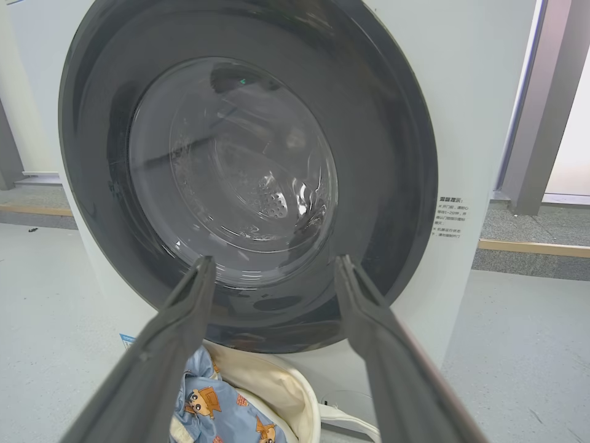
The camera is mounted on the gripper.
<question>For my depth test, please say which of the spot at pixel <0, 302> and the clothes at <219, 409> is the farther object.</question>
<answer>spot at pixel <0, 302></answer>
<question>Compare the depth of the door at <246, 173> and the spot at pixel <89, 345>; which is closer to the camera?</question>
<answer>door at <246, 173></answer>
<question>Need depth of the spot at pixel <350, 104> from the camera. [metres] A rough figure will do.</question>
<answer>0.28</answer>
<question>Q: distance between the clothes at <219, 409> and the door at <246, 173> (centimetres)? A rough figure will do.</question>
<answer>33</answer>
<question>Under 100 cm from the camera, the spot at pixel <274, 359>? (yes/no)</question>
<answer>yes</answer>
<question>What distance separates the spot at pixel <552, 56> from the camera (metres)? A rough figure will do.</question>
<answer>0.96</answer>
